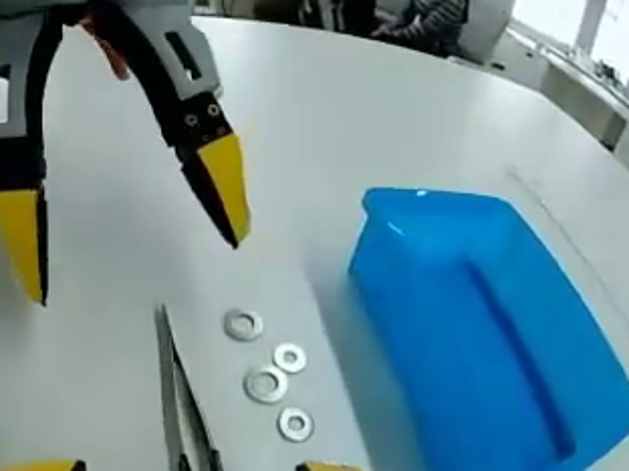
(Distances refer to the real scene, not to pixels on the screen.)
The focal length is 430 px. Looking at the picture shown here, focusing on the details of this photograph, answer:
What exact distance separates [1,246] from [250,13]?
113.42 inches

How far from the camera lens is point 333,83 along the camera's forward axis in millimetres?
508

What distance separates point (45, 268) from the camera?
144 mm

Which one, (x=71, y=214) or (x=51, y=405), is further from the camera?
(x=71, y=214)

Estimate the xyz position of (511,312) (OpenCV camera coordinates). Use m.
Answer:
(0.133, 0.046, 0.258)

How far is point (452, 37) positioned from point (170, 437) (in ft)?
7.324

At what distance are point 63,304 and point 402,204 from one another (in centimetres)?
18.6

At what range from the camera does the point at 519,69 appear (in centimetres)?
279.5

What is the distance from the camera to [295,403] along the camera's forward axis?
17.7 centimetres

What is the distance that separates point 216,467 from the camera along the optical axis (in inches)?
5.56

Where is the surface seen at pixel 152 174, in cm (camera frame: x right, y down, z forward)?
(-10.9, -4.4, 27.3)

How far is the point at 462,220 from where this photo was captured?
0.267m

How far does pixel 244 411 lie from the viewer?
167 millimetres

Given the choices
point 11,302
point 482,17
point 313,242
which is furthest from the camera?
point 482,17

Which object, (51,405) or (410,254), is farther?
(410,254)

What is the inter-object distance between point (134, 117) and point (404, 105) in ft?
1.080

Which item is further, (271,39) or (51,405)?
(271,39)

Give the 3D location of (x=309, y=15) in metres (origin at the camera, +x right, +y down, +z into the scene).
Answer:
(0.044, -1.257, 2.221)

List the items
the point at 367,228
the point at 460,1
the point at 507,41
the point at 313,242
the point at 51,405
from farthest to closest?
the point at 507,41 > the point at 460,1 > the point at 313,242 > the point at 367,228 > the point at 51,405

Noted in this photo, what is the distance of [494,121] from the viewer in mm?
602

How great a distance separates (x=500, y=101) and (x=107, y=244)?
0.749 meters

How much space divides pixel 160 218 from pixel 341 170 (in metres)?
0.158

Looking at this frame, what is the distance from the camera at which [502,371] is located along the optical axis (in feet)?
0.740
